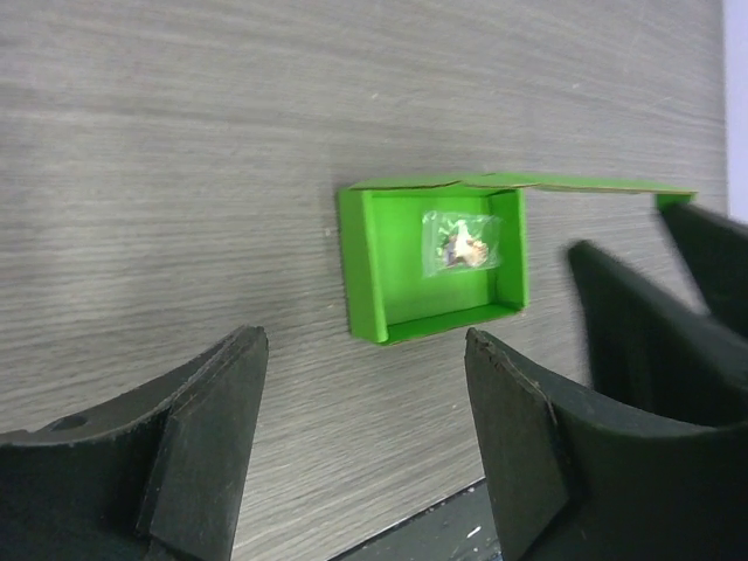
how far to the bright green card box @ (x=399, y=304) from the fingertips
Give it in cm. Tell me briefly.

The bright green card box is 12.1 centimetres away.

